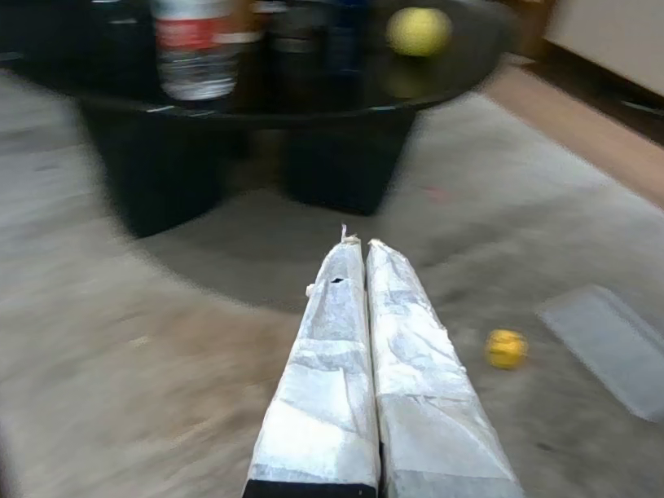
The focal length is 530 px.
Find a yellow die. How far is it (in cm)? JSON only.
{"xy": [505, 345], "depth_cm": 89.2}
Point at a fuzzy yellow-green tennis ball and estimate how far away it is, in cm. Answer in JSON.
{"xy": [419, 25], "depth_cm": 73.2}
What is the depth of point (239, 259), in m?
1.06
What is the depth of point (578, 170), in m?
1.41
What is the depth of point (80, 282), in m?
0.98
